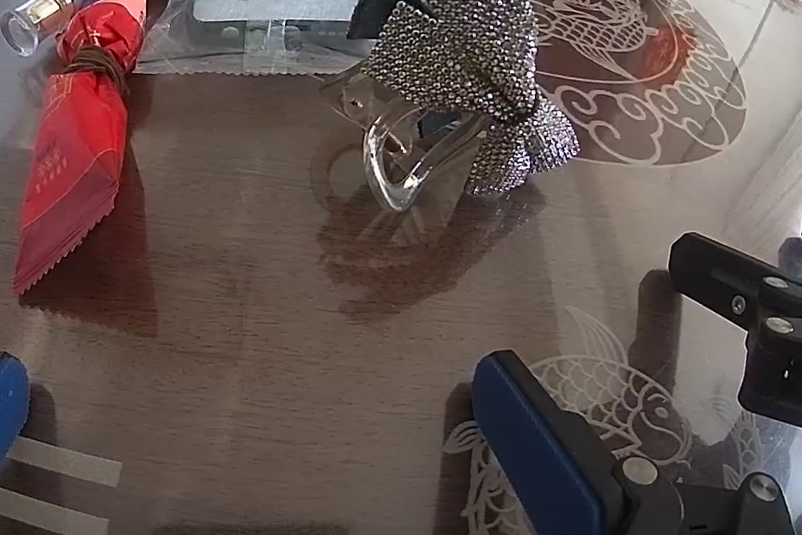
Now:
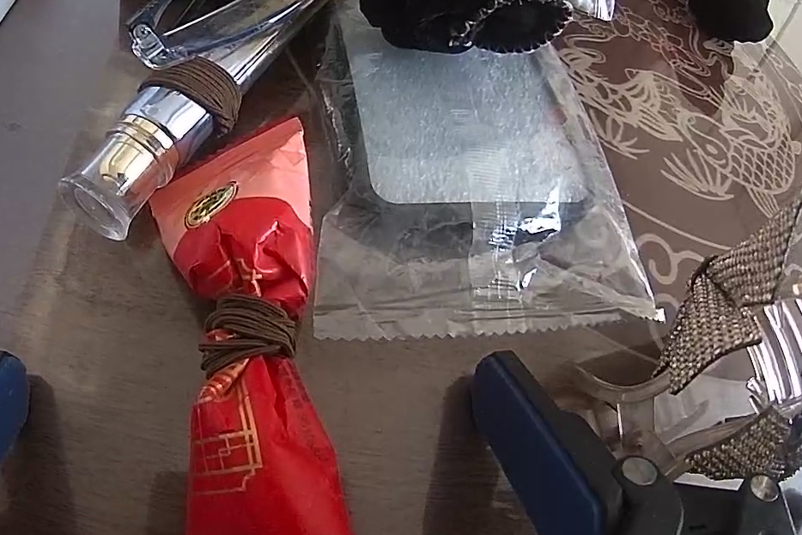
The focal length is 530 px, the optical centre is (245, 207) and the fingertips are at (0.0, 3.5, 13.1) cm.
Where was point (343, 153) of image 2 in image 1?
[189, 13]
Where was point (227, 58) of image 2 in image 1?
out of view
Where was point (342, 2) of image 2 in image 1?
out of view
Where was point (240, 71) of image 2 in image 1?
out of view
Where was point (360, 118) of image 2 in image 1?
out of view
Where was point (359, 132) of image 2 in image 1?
out of view
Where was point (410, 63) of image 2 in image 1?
out of view
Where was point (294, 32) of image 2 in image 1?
out of view
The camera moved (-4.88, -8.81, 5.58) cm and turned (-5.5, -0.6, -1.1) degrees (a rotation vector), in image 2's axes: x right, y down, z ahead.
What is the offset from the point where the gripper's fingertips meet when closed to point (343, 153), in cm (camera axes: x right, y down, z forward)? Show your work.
Match in image 1: (189, 13)
Lens distortion: small
Without the rotation = (189, 13) rotated by (5.5, 0.6, 1.1) degrees = (197, -48)
Shift in y = -48 − 153 = -201 px
Pixels from centre = -48 − 207 = -255 px
Depth = (focal length × move down − pixels from centre × move ahead) ÷ shift = (530 × (-8.81) − (-255) × 5.58) ÷ (-201) = (-4669.3 − (-1422.9)) ÷ (-201) = -3246.4 ÷ (-201) = 16.2 cm
Right of the camera = (x − centre x) × depth ÷ focal length = (343 − 245) × 16.2 ÷ 530 = 3.0 cm
Down from the camera = (y − centre y) × depth ÷ focal length = (153 − 207) × 16.2 ÷ 530 = -1.7 cm
Offset = (right, down, depth) − fingertips = (3.0, -1.7, 16.2) − (0.0, 3.5, 13.1) = (3.0, -5.2, 3.1) cm
If I closed now, would that point be between the fingertips? no
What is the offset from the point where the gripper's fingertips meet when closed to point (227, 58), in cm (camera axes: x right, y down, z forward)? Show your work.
Match in image 1: out of view, so can't triangulate
Depth by eye ≈ 14.2 cm
Right of the camera = (x − centre x) × depth ÷ focal length = (227 − 245) × 14.2 ÷ 530 = -0.5 cm
Down from the camera = (y − centre y) × depth ÷ focal length = (58 − 207) × 14.2 ÷ 530 = -4.0 cm
Offset = (right, down, depth) − fingertips = (-0.5, -4.0, 14.2) − (0.0, 3.5, 13.1) = (-0.5, -7.5, 1.1) cm
If I closed now, would that point be between the fingertips? no
